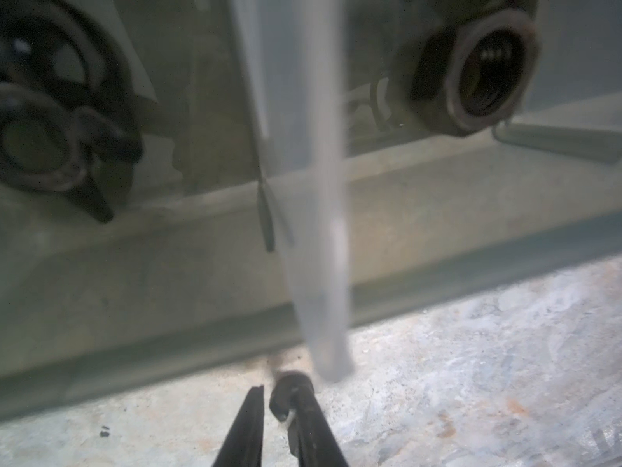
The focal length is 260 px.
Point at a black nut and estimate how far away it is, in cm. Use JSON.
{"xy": [486, 69], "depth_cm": 5.9}
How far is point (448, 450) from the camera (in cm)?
16.4
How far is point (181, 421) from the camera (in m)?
0.11
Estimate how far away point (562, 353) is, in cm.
13.3
